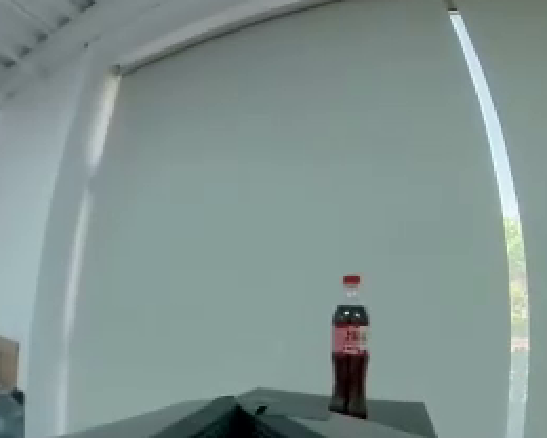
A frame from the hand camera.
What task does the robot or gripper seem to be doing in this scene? It seems to be approaching an upright object on a dark surface, perhaps to pick it up.
is the bottle at (350, 346) nearer to camera compared to the surface at (394, 403) Yes
does the surface at (268, 245) exceed 3 meters in distance from the camera No
The surface at (57, 57) or the surface at (32, 405), farther from camera? surface at (57, 57)
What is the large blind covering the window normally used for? Blocking out sunlight
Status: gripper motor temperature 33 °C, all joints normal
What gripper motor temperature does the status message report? 33 °C
How far away does the surface at (34, 64) sit from the point where this was shot (meters)? Digits only. 1.71
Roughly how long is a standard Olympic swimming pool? A standard Olympic swimming pool is 50 metres long.
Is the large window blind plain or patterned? Plain
